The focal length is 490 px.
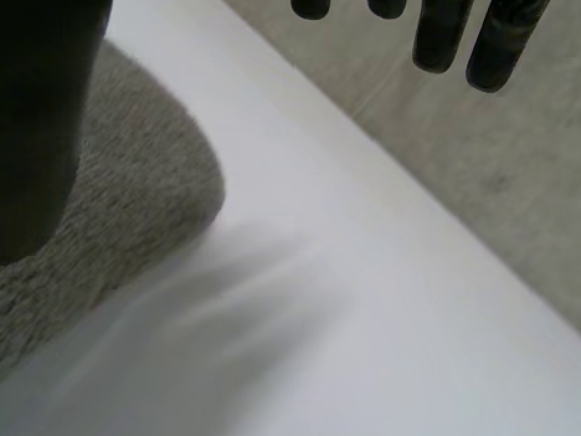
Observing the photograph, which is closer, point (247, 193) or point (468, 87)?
point (247, 193)

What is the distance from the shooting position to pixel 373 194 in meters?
0.551

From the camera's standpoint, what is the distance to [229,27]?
0.689 metres

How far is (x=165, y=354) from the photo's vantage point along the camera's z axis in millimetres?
249

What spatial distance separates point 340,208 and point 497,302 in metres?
0.211

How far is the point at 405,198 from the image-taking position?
601 millimetres

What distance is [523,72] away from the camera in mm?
588

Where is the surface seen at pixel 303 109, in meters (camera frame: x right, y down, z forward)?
(0.017, -0.138, 0.618)

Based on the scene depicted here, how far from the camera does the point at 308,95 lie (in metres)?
0.677

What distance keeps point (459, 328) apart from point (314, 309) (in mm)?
174

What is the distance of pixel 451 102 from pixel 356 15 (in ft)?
0.598

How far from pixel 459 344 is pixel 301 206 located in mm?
182

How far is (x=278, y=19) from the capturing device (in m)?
0.737

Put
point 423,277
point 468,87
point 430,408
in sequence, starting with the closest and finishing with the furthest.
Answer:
point 430,408 < point 423,277 < point 468,87

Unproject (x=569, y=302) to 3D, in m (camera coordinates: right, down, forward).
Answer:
(0.349, 0.106, 0.616)

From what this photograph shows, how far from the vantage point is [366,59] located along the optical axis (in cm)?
68.1

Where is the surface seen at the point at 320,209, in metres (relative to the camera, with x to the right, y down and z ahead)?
(0.028, -0.008, 0.453)

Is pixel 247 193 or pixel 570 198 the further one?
pixel 570 198

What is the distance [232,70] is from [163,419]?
442 millimetres

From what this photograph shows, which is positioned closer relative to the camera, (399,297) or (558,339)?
(399,297)

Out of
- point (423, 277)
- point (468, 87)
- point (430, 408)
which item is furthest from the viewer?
point (468, 87)

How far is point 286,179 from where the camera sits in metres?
0.453

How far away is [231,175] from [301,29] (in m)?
0.412
